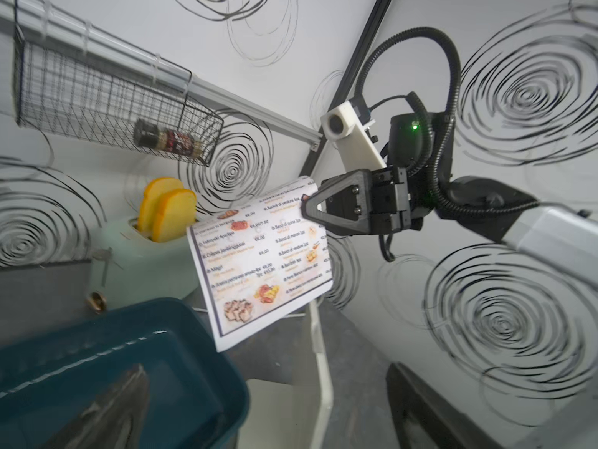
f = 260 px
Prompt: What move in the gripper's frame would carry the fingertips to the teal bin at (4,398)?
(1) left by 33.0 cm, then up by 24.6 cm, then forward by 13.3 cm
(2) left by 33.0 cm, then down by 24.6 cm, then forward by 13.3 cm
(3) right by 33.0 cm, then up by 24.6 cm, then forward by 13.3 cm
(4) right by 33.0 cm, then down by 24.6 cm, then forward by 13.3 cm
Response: 2

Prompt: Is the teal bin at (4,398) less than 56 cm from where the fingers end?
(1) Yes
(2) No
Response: 1

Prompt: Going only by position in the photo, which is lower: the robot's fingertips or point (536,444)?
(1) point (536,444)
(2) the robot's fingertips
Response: 1

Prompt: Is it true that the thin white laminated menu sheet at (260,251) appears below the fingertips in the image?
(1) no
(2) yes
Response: 1

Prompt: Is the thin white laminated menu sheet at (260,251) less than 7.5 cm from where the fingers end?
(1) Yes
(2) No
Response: 2

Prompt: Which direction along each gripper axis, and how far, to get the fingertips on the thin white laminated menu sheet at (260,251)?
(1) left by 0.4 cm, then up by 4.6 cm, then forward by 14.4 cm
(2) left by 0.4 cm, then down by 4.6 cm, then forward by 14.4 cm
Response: 2

